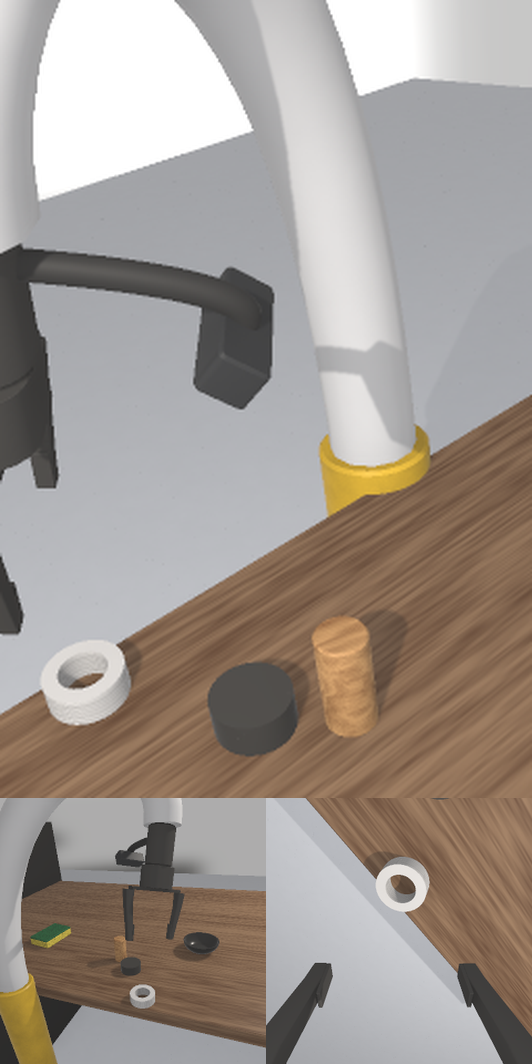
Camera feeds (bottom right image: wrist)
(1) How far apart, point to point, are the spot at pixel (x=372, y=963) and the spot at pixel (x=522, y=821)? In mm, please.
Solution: 1581 millimeters
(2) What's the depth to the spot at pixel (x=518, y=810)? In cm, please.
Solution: 22.4 centimeters
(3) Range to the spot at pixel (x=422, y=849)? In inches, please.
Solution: 10.4 inches
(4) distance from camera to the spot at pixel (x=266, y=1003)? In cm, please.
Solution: 246.3 centimeters
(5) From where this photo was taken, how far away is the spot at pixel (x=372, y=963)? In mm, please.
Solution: 1753 millimeters
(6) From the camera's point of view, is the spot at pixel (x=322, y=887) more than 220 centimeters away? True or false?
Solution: false
